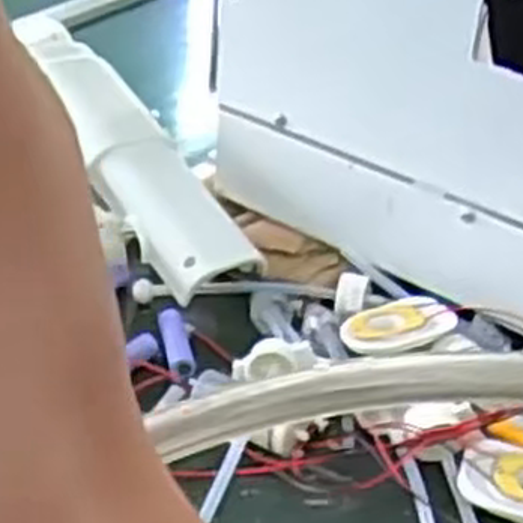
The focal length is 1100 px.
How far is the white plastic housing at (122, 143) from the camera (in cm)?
70.1
